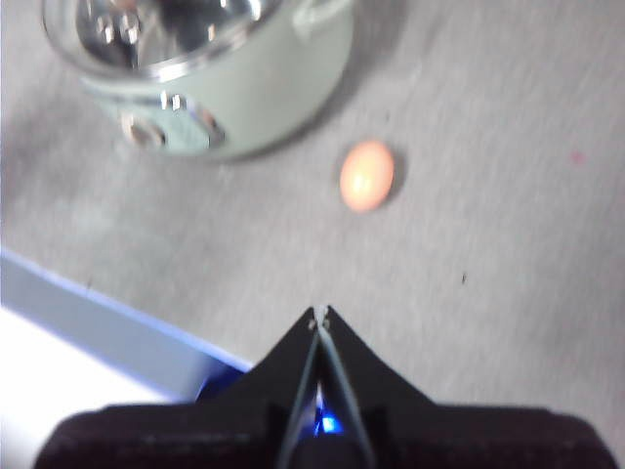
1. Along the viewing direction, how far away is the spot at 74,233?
approximately 17.8 inches
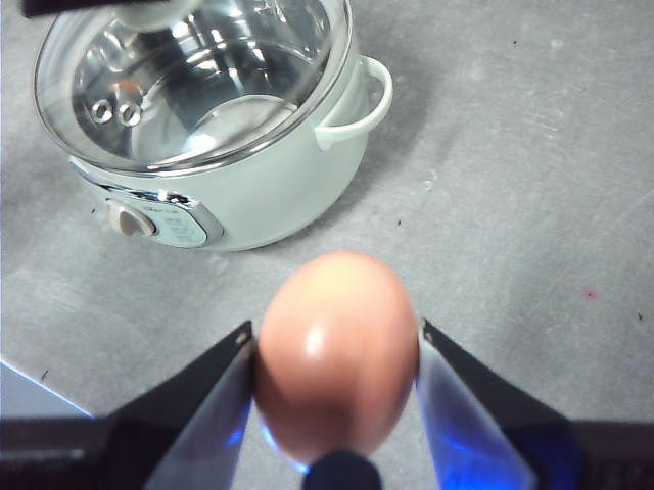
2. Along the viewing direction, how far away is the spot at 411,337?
approximately 4.6 inches
